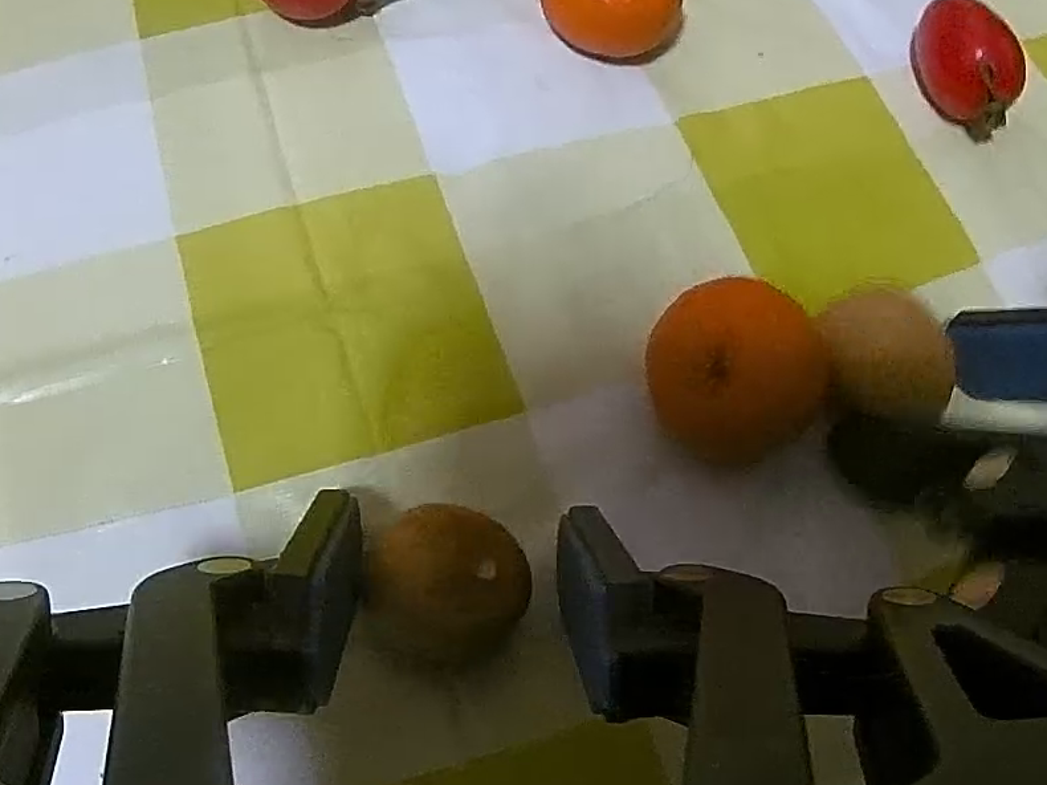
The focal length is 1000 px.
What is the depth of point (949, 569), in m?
0.169
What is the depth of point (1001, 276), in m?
0.203
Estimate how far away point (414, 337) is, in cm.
18.9
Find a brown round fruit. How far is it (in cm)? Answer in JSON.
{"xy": [448, 580], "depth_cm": 14.6}
